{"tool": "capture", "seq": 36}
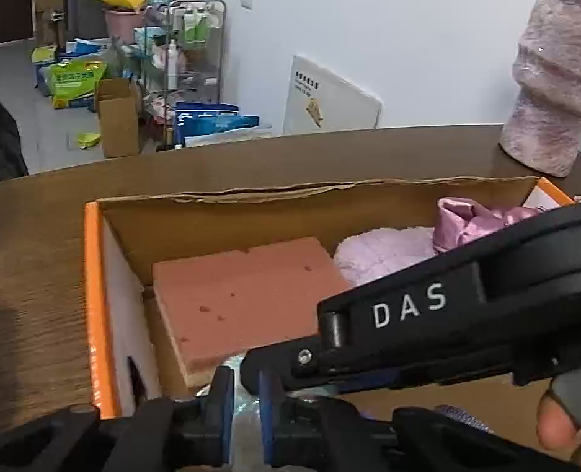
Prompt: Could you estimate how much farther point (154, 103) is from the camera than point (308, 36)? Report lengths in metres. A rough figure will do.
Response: About 0.58 metres.

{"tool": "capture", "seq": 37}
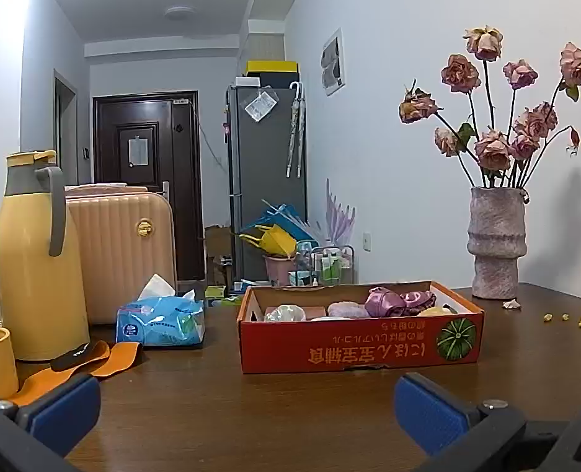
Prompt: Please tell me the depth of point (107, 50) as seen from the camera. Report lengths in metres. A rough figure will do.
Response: The camera is 4.39 metres from point (107, 50).

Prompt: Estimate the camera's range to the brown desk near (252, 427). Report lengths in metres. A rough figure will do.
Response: Somewhere near 0.43 metres.

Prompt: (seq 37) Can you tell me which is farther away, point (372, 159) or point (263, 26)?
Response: Point (263, 26) is further.

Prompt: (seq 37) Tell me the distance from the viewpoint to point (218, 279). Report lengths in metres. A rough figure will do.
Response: Maybe 4.47 metres.

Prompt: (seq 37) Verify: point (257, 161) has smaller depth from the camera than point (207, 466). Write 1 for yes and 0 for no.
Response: 0

